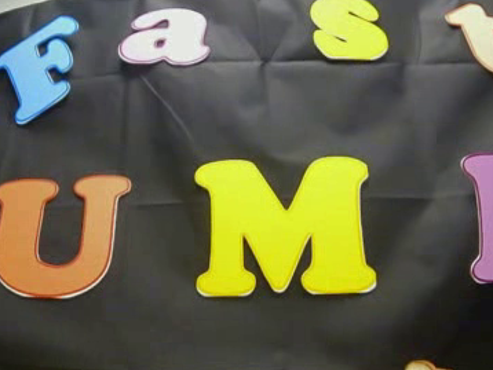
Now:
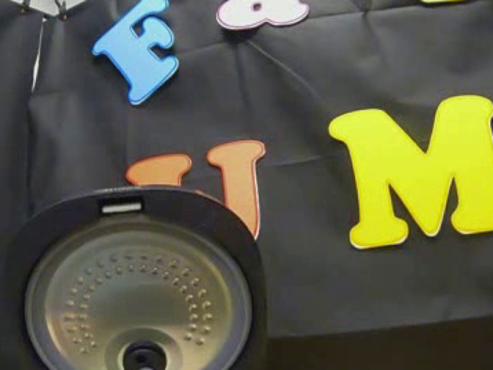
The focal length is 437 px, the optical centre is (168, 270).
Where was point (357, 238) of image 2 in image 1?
[203, 286]
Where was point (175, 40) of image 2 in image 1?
[73, 65]
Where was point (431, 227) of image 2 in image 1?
[280, 283]
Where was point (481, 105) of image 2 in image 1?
[355, 168]
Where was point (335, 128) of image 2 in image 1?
[201, 175]
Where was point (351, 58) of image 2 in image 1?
[236, 107]
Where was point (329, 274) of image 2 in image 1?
[171, 317]
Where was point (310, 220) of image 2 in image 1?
[160, 262]
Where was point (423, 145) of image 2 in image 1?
[286, 201]
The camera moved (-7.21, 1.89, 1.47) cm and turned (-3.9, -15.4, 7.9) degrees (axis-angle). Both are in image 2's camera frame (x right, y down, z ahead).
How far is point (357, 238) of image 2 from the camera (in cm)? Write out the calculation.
Match in image 1: (203, 286)
Lens distortion: too large to triangulate
Depth ~ 70.8 cm
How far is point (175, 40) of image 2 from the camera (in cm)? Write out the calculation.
Match in image 1: (73, 65)
Lens distortion: too large to triangulate
Depth ~ 90.7 cm
